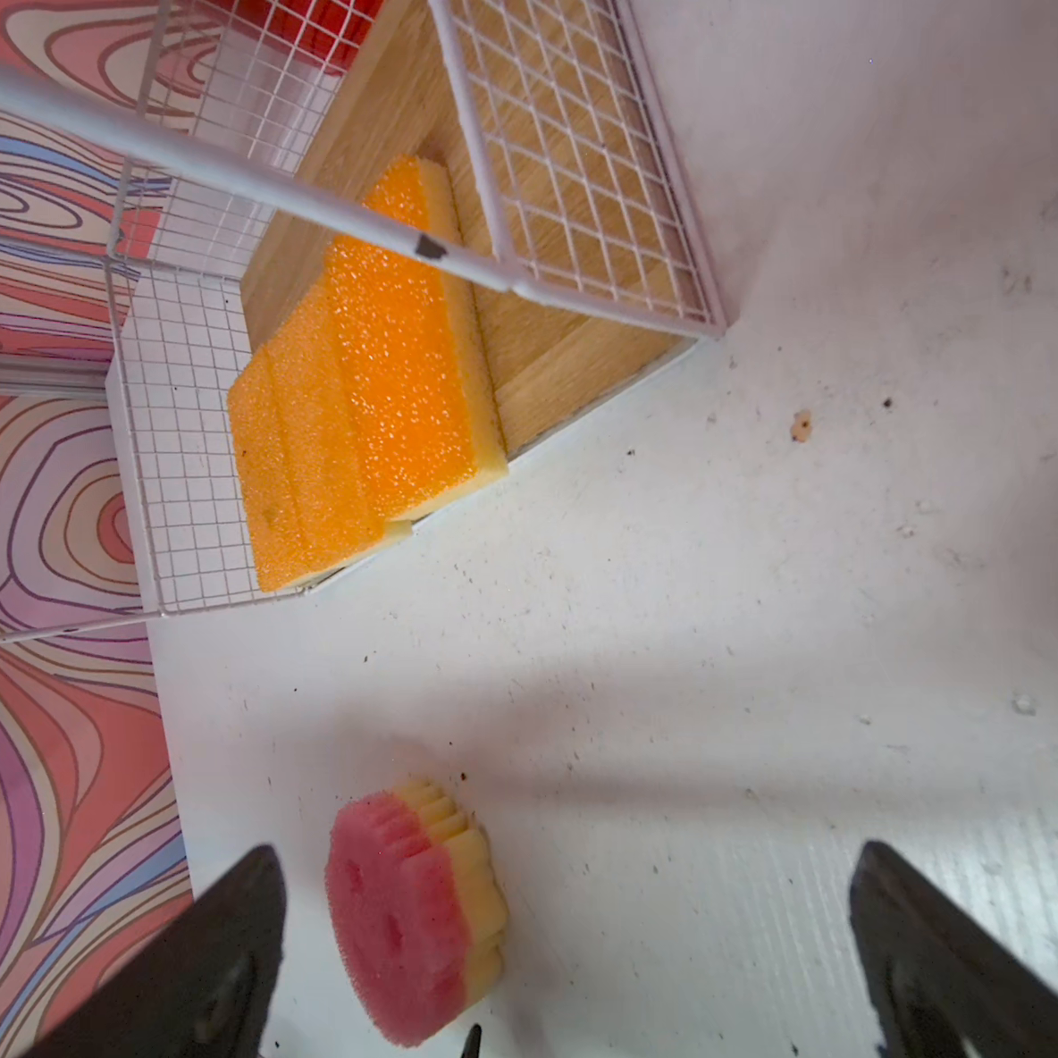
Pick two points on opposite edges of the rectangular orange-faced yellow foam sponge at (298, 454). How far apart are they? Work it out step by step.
Actual size: about 12.0 cm
Opposite edges: (261, 348), (337, 566)
Size in pixels = sqrt((337 - 261)^2 + (566 - 348)^2) = 231 px
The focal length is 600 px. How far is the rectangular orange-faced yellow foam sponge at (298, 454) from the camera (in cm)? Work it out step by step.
Distance = focal length * actual size / size in pixels = 600 * 12.0 / 231 = 31.2 cm
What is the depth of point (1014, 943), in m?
0.14
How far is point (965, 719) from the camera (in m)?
0.14
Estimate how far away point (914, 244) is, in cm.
13.6
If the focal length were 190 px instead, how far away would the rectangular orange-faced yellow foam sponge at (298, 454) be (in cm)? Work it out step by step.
Distance = focal length * actual size / size in pixels = 190 * 12.0 / 231 = 9.9 cm
